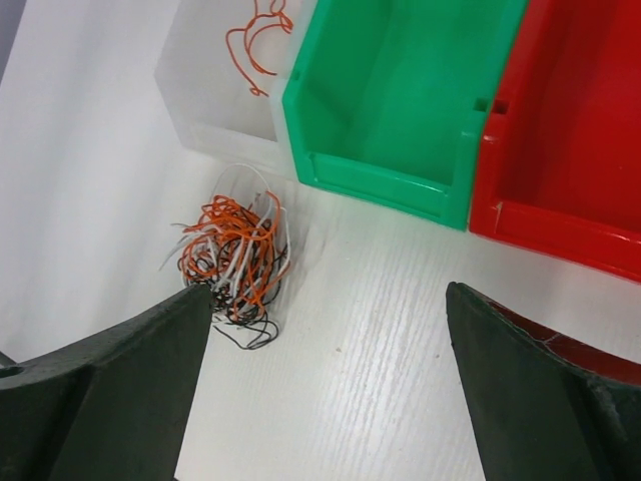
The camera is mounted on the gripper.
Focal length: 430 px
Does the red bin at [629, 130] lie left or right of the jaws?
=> Right.
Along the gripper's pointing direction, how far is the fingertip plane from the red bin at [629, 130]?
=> About 4.9 in.
